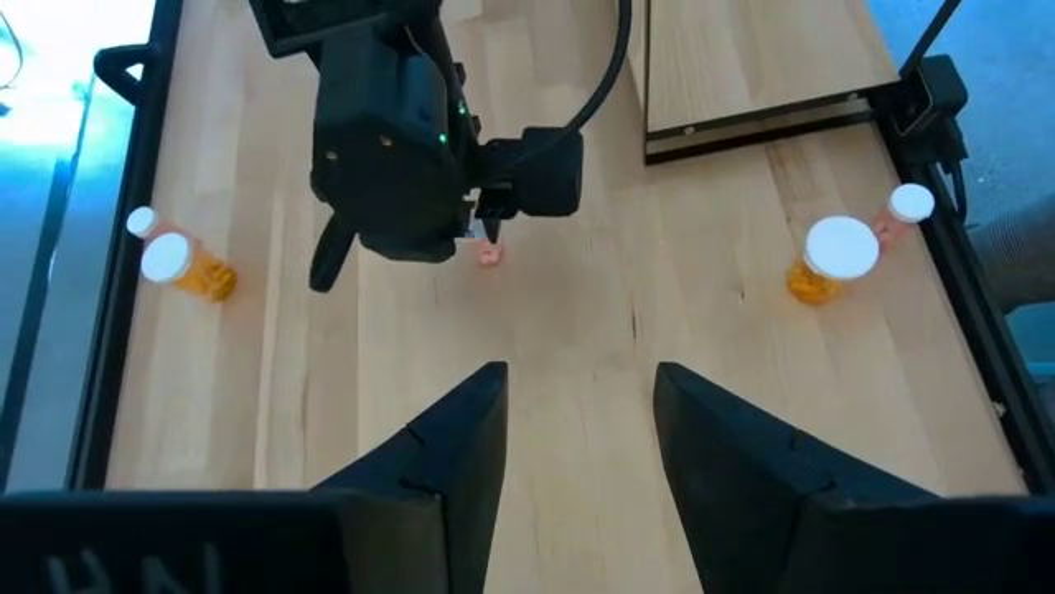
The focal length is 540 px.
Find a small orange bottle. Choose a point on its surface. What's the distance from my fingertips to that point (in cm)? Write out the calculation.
Where the fingertips would meet: at (582, 396), depth ≈ 11.0 cm
Small orange bottle: at (177, 264), depth ≈ 45.4 cm
Forward = object depth − fingertip depth = 45.4 − 11.0 = 34.4 cm
Right of the fingertips ≈ -31.5 cm
Down from the fingertips ≈ -5.1 cm
Distance = √(forward² + right² + down²) = √(34.4² + (-31.5)² + (-5.1)²) = 46.9 cm
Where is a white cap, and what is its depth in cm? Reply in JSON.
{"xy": [841, 240], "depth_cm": 35.8}
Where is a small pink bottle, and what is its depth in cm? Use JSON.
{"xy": [910, 205], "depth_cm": 36.2}
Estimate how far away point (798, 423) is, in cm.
38.7
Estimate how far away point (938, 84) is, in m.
0.39
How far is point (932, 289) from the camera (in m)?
0.40
